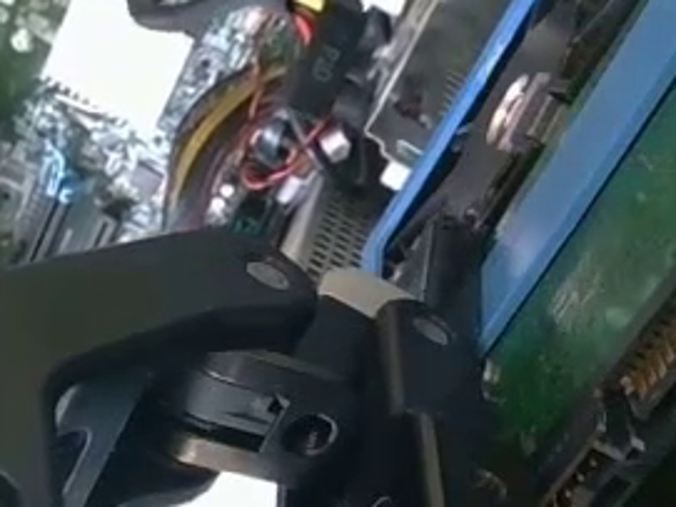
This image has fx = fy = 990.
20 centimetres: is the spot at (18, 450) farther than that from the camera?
no
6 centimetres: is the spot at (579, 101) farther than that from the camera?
yes
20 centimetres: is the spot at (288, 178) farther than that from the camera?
yes
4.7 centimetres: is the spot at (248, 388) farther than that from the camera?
yes
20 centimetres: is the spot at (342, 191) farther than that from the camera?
yes
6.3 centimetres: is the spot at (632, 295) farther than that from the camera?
yes
